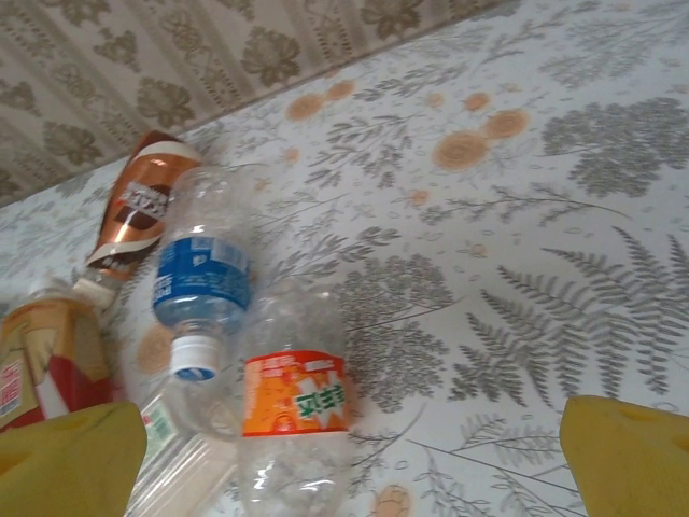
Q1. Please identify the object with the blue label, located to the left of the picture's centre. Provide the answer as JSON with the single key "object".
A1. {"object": "clear plastic bottle"}

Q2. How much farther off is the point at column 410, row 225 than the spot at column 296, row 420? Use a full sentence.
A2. The distance from the camera to the point at column 410, row 225 minus the distance to the spot at column 296, row 420 comes out to 10.0 cm.

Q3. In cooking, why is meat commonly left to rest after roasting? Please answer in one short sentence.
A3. Resting helps the meat retain its juices when it is carved.

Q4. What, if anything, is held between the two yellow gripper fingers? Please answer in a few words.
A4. Nothing is being held.

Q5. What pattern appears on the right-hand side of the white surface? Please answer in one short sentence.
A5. The surface bears a pattern of grey fern leaves and other plants.

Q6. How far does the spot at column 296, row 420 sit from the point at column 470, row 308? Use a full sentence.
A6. A string stretched from the point at column 470, row 308 to the spot at column 296, row 420 would measure 12.5 cm.

